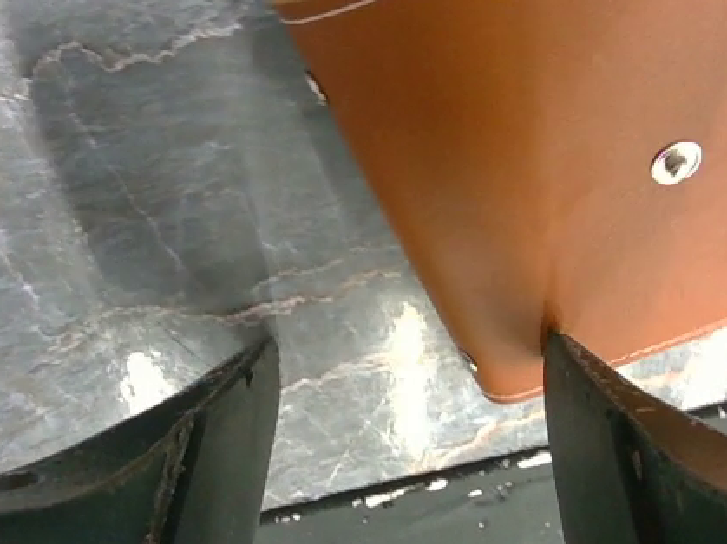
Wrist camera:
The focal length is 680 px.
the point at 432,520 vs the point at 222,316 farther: The point at 432,520
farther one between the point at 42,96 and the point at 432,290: The point at 432,290
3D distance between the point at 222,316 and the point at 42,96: 2.1 inches
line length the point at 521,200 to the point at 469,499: 4.5 inches
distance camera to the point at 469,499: 7.9 inches
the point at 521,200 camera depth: 4.7 inches
